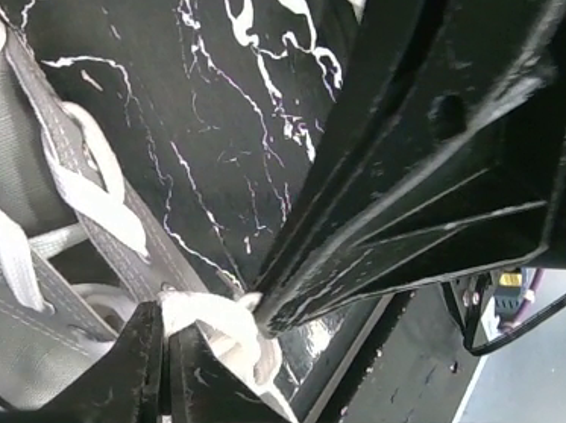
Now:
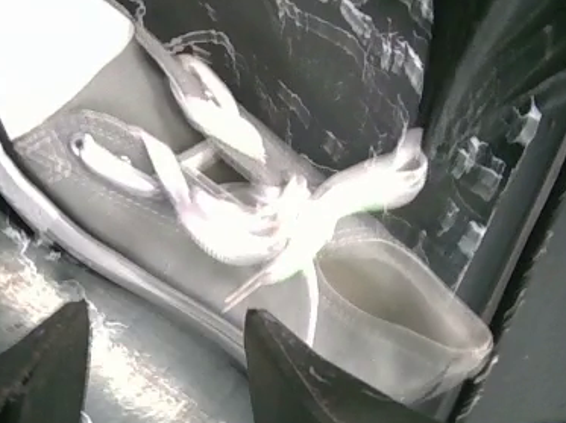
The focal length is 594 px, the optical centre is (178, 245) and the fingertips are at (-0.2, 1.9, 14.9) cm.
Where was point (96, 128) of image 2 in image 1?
out of view
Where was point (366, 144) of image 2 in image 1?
[242, 234]
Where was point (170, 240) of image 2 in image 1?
out of view
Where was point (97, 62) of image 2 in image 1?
out of view
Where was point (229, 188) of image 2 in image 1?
[88, 294]
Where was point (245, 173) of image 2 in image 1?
[118, 269]
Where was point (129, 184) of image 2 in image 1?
out of view
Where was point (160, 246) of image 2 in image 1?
out of view
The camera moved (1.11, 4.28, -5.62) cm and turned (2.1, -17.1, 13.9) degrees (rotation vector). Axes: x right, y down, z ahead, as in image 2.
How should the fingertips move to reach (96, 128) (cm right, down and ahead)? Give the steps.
Same point in image 1: out of view, so can't triangulate
Depth ≈ 21.5 cm
Right of the camera = (x − centre x) × depth / focal length = (96 − 178) × 21.5 / 594 = -3.0 cm
Down from the camera = (y − centre y) × depth / focal length = (128 − 245) × 21.5 / 594 = -4.2 cm
Offset = (right, down, depth) − fingertips = (-3.0, -4.2, 21.5) − (-0.2, 1.9, 14.9) = (-2.8, -6.1, 6.6) cm
Would the fingertips close on that exact spot? no
